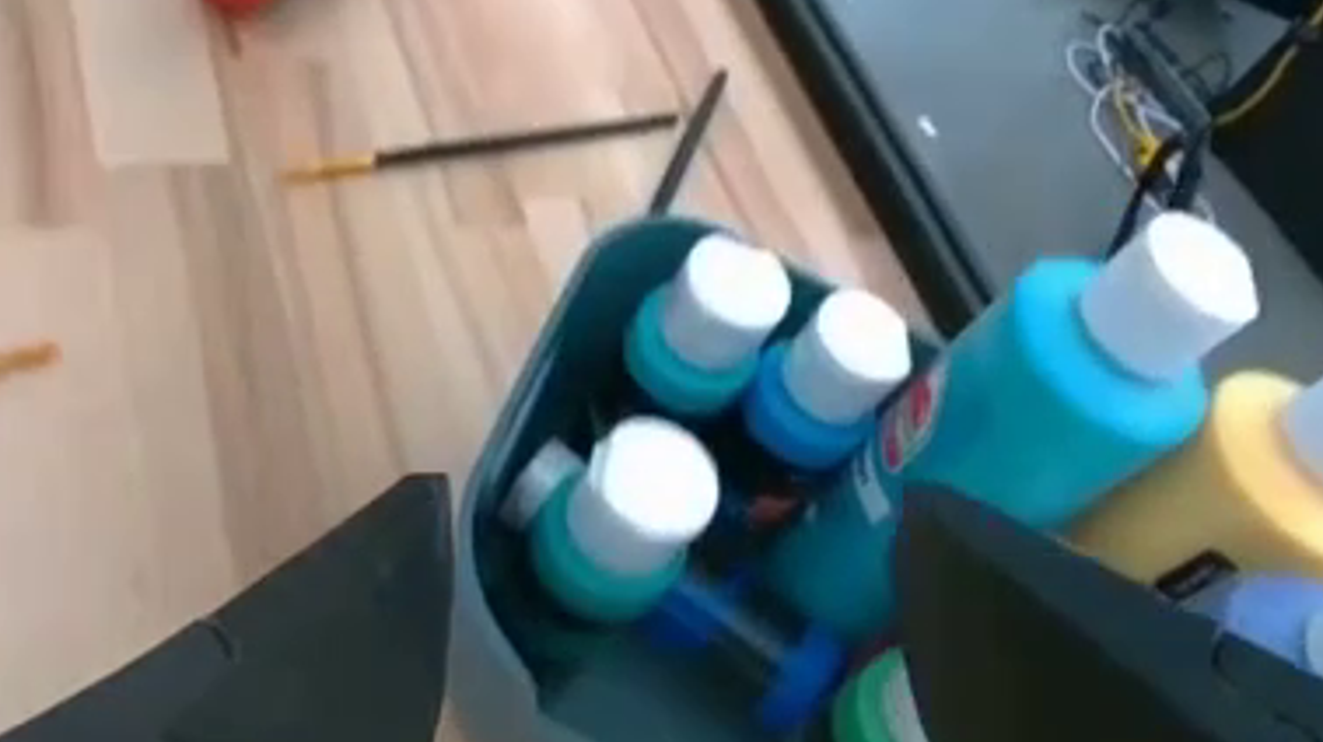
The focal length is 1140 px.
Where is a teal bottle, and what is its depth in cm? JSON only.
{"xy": [1058, 400], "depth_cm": 23.4}
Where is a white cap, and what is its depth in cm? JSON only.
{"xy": [1167, 299], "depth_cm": 21.9}
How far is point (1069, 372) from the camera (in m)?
0.233
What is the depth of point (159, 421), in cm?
31.2
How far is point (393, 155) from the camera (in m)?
0.392
